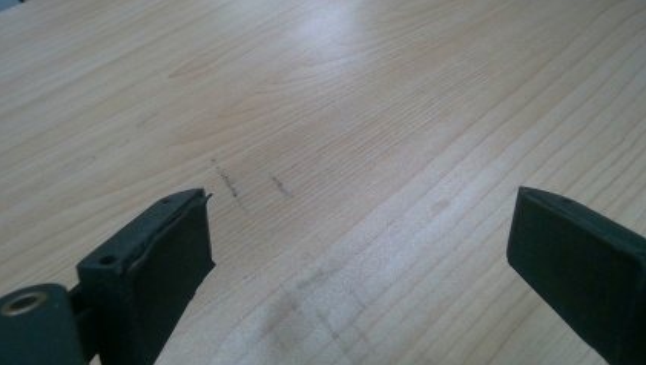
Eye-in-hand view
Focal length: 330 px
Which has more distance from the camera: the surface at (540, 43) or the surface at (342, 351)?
surface at (540, 43)
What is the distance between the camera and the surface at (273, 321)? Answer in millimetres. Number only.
136
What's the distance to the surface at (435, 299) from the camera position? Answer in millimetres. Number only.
136
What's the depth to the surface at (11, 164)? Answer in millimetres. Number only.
191
